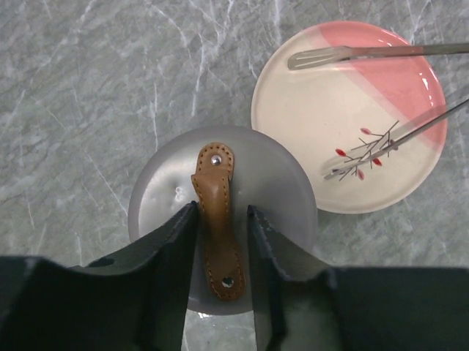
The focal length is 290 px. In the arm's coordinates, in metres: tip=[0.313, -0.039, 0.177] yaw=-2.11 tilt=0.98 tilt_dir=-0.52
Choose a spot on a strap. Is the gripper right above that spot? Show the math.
Strap: pixel (215, 183)
Going straight down, the gripper lands at: (222, 211)
Offset right in the picture ~ -0.003 m
Offset up in the picture ~ 0.015 m
Picture right, in the arm's axes = (cos(yaw), sin(yaw)) = (cos(-2.11), sin(-2.11)) = (-0.513, -0.858)
Picture up, in the arm's axes = (-sin(yaw), cos(yaw)) = (0.858, -0.513)
Move = offset right * picture right + offset up * picture up = -0.003 * (-0.513, -0.858) + 0.015 * (0.858, -0.513) = (0.014, -0.005) m
Goal = tip + move = (0.313, -0.039) + (0.014, -0.005) = (0.327, -0.044) m
Length of the move = sqrt(0.014**2 + (-0.005)**2) = 0.015 m
Lined up (within 0.02 m)? 0.015 < 0.02, so yes
